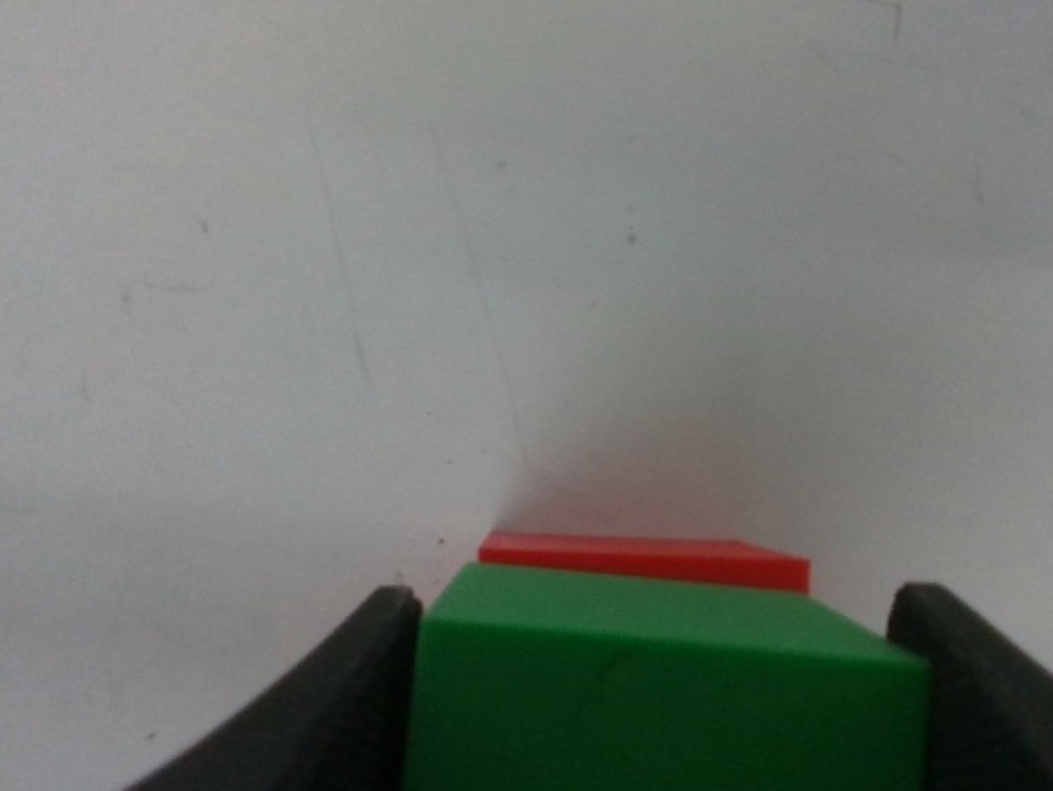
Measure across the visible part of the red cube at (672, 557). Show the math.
True size: about 6.3 cm
Edge pixels: (486, 540), (809, 571)
Size in pixels = sqrt((809 - 486)^2 + (571 - 540)^2) = 324 px
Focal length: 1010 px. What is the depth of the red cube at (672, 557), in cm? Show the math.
Distance from the camera = focal length * true size / size in pixels = 1010 * 6.3 / 324 = 19.6 cm
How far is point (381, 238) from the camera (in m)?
0.198
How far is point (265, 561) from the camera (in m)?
0.194
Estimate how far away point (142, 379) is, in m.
0.193
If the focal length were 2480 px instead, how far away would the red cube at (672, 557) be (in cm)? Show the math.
Distance from the camera = focal length * true size / size in pixels = 2480 * 6.3 / 324 = 48.2 cm
